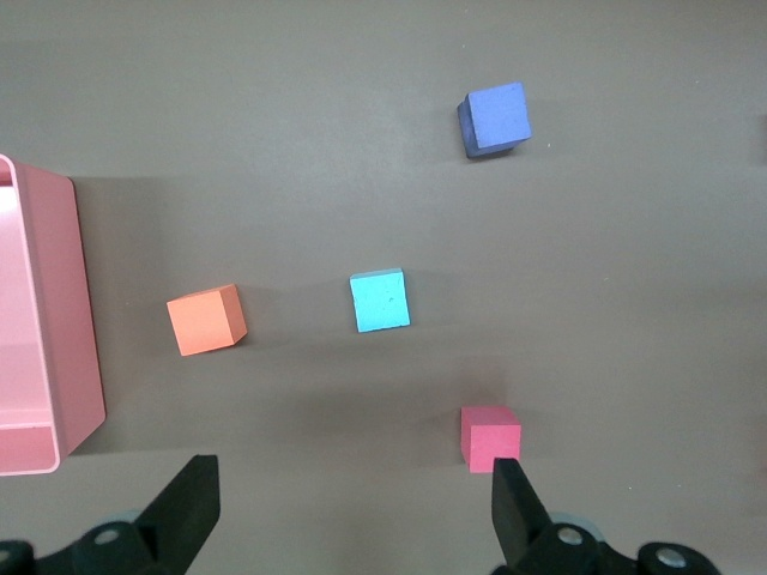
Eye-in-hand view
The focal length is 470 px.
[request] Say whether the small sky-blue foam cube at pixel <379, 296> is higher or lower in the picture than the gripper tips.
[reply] higher
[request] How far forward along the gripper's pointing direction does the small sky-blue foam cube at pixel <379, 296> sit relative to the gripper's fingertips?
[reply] 0.345 meters
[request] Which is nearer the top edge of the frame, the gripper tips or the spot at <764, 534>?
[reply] the gripper tips
